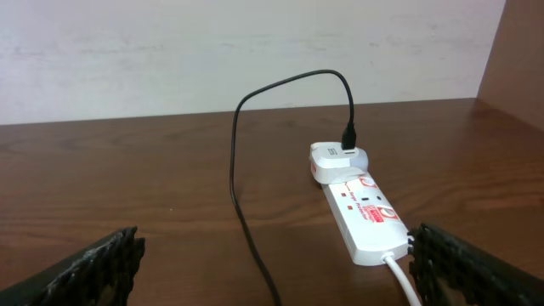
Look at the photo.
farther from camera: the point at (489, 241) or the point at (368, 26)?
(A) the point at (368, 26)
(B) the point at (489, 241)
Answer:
A
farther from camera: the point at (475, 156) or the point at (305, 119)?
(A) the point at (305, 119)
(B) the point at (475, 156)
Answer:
A
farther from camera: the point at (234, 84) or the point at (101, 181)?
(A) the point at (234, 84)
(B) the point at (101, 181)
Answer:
A
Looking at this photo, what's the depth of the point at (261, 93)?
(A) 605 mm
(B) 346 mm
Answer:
A
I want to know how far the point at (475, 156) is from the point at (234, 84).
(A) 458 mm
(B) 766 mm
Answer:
A
